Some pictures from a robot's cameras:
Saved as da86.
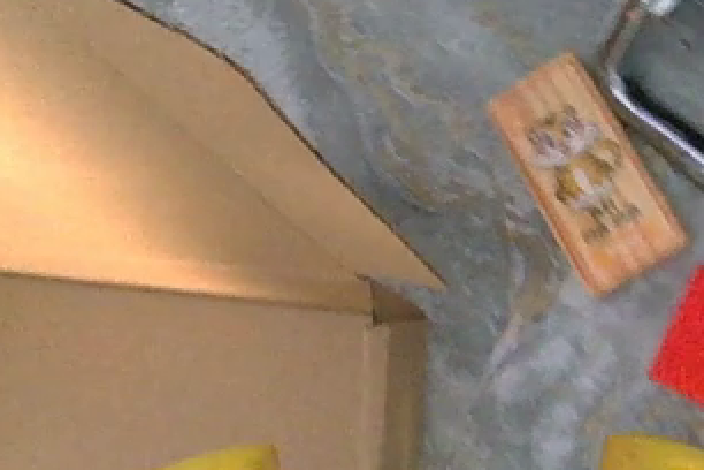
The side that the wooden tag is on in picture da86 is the right.
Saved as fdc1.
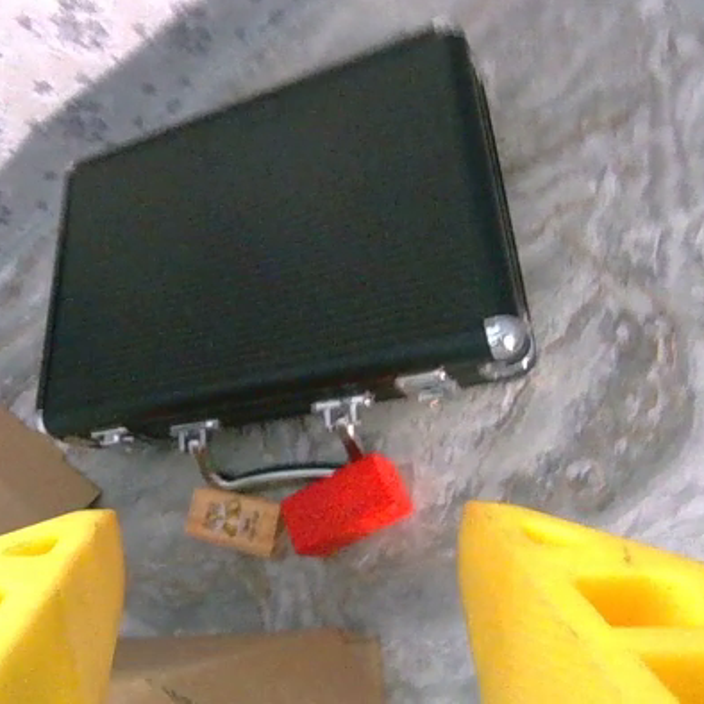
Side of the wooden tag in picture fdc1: left.
